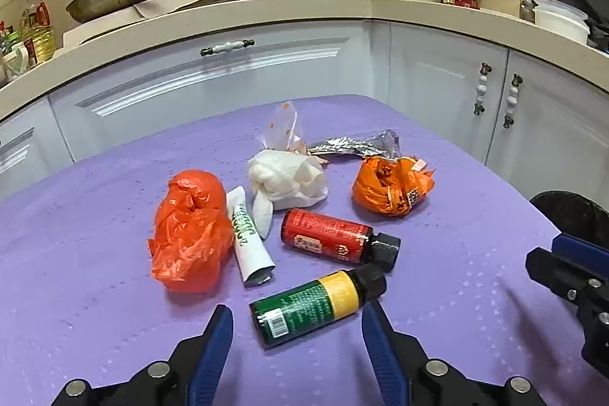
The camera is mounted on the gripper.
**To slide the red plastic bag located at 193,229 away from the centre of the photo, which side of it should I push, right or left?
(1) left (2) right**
(2)

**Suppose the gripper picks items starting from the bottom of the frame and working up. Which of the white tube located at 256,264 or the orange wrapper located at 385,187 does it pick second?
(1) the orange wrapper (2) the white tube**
(1)

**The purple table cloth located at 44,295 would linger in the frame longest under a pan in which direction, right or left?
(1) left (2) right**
(1)

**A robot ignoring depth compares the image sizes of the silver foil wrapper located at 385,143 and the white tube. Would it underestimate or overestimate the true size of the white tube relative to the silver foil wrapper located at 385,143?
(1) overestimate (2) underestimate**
(1)

